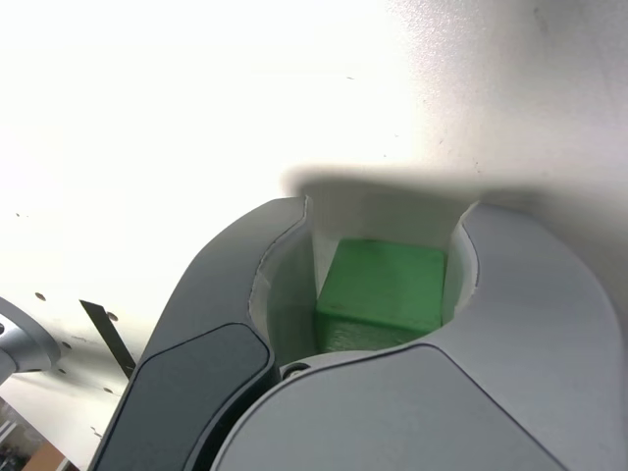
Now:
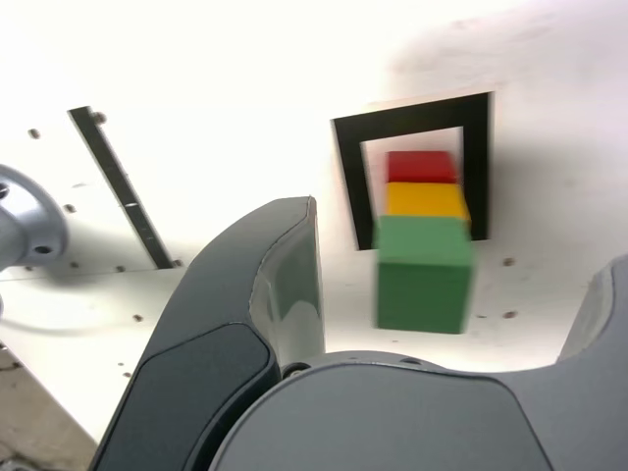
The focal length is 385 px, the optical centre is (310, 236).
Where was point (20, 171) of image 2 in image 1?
[20, 308]
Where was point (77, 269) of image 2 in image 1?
[63, 374]
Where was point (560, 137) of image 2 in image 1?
out of view
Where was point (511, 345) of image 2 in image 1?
out of view
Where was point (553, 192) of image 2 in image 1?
out of view
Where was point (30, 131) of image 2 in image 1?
[37, 294]
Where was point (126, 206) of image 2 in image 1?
[124, 366]
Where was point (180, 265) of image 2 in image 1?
hidden
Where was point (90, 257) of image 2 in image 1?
[80, 374]
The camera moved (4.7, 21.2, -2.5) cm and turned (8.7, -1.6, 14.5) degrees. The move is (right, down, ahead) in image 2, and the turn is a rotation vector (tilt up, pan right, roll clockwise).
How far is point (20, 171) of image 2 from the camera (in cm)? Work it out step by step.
In image 1: (20, 308)
Lens distortion: small
With the camera's turn undone = (20, 308) rotated by (-8.7, 1.6, -14.5) degrees = (56, 441)
Shift in y = 441 - 171 = 270 px
Pixels from centre = 441 - 236 = 205 px
Depth = (focal length · move down - pixels from centre · move ahead) / shift = (385 · 21.2 - 205 · (-2.5)) / 270 = (8162 - (-512.5)) / 270 = 8674.5 / 270 = 32.1 cm
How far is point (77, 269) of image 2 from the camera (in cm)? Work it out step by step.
In image 1: (63, 374)
Lens distortion: small
With the camera's turn undone = (63, 374) rotated by (-8.7, 1.6, -14.5) degrees = (111, 503)
Shift in y = 503 - 269 = 234 px
Pixels from centre = 503 - 236 = 267 px
Depth = (focal length · move down - pixels from centre · move ahead) / shift = (385 · 21.2 - 267 · (-2.5)) / 234 = (8162 - (-667.5)) / 234 = 8829.5 / 234 = 37.7 cm
